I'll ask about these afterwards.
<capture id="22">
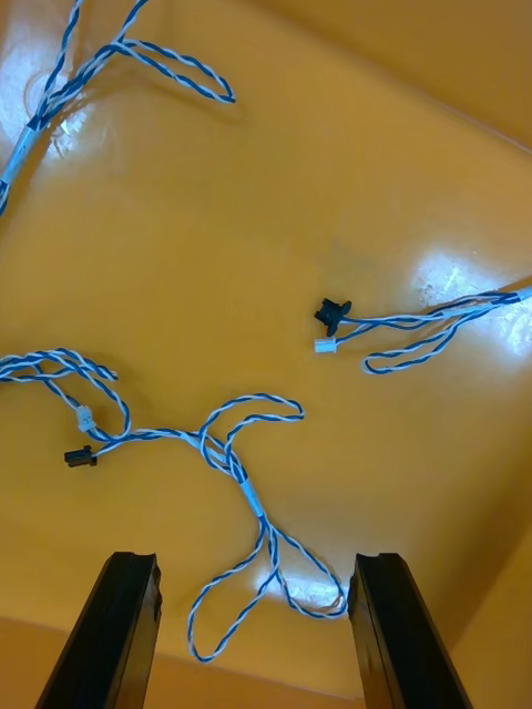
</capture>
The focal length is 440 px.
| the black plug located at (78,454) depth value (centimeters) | 16.9 |
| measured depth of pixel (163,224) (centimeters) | 15.8 |
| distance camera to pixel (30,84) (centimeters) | 14.3 |
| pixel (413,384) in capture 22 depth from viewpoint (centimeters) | 18.2 |
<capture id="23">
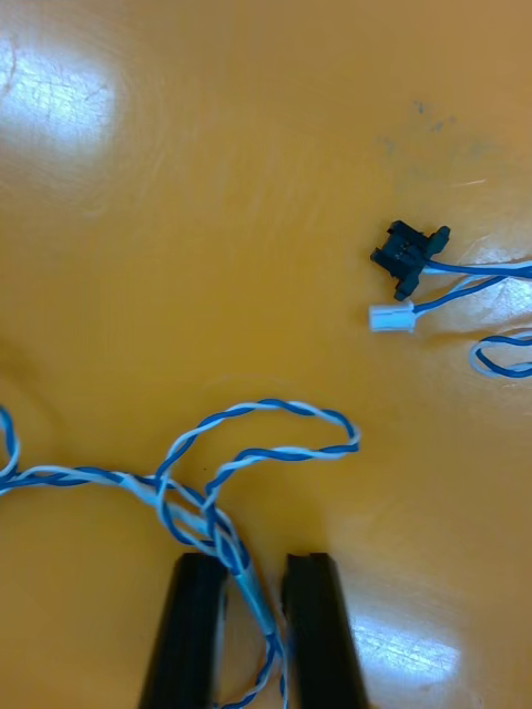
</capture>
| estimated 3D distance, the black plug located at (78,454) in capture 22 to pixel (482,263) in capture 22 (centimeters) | 17.5 |
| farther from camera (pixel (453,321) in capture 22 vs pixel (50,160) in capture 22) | pixel (453,321) in capture 22 |
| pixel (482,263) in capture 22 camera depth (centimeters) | 17.2 |
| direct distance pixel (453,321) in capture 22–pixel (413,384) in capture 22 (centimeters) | 3.0 |
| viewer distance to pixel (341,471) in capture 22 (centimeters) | 19.0 |
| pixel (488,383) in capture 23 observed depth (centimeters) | 9.3 |
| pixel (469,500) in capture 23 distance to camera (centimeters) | 10.0 |
